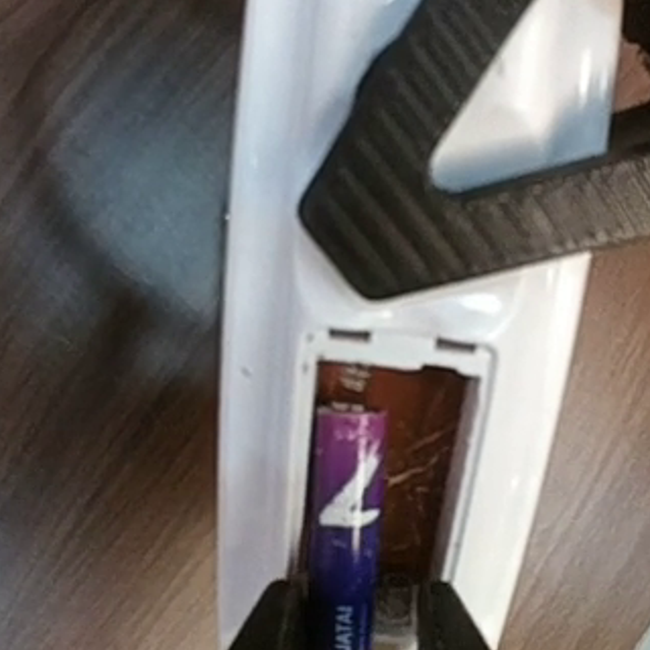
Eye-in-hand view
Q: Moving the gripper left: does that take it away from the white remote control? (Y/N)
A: N.
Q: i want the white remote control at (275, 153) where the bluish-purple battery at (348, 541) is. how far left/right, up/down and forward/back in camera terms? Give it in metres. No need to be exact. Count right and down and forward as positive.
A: [0.01, 0.05, 0.01]
